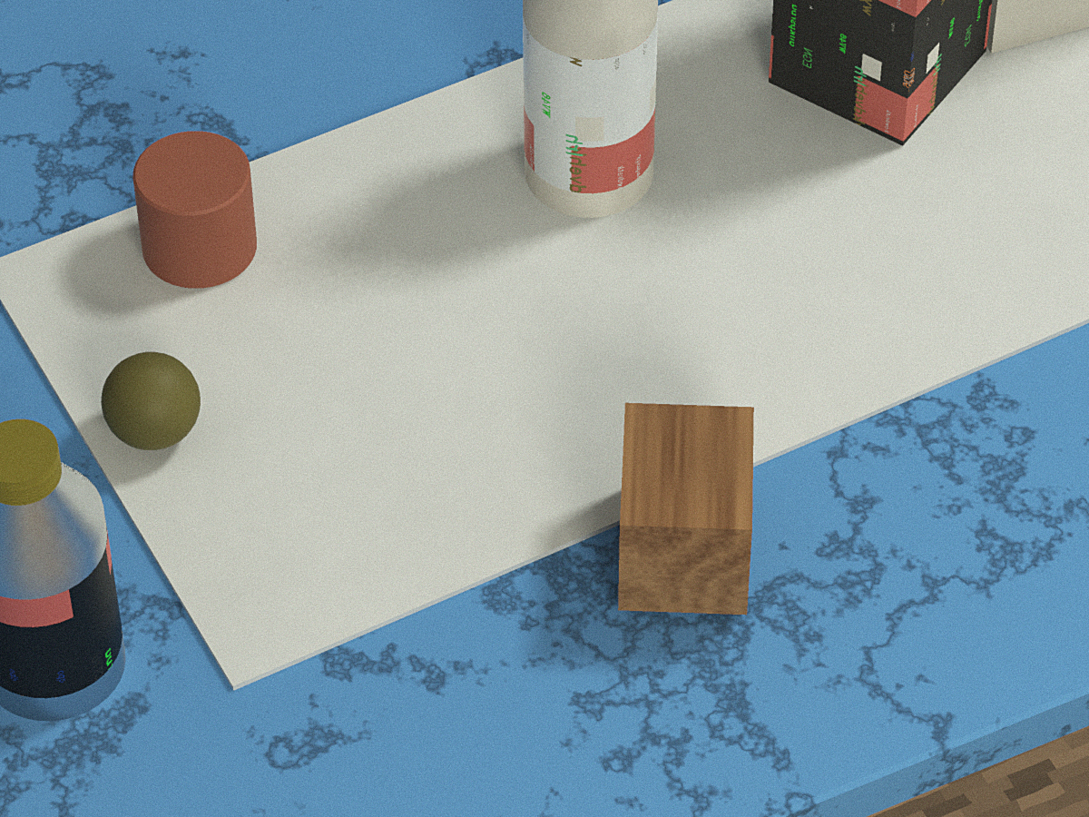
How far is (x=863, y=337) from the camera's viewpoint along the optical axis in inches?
60.57

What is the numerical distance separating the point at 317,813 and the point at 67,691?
0.350 ft

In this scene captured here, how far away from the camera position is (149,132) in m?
1.62

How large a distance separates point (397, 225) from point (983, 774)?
73.4 cm

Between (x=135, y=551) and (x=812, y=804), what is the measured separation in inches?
11.38

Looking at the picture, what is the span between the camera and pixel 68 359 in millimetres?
1532

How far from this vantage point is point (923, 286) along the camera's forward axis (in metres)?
1.56

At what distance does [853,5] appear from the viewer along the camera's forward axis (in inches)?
61.74

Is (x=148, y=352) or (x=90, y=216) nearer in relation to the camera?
(x=148, y=352)

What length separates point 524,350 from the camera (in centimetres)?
153.4

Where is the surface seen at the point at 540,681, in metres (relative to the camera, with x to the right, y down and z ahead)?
(-0.002, 0.105, 1.429)

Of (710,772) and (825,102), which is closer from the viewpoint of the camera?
(710,772)

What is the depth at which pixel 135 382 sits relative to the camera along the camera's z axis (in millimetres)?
1473

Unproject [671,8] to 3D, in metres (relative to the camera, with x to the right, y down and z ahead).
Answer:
(0.057, -0.180, 1.666)

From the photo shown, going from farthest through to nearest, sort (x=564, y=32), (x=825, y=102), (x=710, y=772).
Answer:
(x=825, y=102) → (x=564, y=32) → (x=710, y=772)

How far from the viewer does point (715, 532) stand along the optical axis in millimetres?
1407

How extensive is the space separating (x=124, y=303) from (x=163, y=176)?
5.8 centimetres
